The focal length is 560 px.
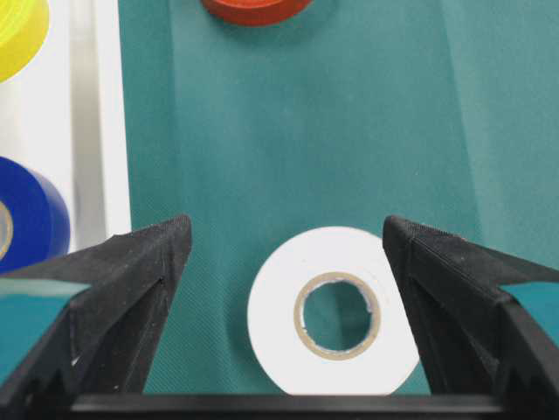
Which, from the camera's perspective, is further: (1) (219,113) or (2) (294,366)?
(1) (219,113)

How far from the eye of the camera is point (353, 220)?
262mm

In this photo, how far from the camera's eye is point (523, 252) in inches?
9.89

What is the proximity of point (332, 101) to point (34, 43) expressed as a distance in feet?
0.507

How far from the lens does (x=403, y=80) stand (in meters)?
0.273

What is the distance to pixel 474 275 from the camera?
0.106 m

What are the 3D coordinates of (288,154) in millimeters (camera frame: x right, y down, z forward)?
(9, -25, 272)

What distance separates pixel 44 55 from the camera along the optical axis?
29.3 centimetres

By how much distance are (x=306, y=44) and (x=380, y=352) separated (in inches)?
6.07

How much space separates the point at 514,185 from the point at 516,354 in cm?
19.0

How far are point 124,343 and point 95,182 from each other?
159mm

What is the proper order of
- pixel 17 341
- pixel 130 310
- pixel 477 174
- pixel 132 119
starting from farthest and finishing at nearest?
1. pixel 132 119
2. pixel 477 174
3. pixel 130 310
4. pixel 17 341

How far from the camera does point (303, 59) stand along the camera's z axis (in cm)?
28.1

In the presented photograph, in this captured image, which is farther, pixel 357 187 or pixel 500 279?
pixel 357 187

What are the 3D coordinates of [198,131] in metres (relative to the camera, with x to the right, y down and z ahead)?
(-0.036, -0.037, 0.278)

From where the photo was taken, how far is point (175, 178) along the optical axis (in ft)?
0.900

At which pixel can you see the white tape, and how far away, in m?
[279,325], 0.237 m

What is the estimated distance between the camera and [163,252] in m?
0.143
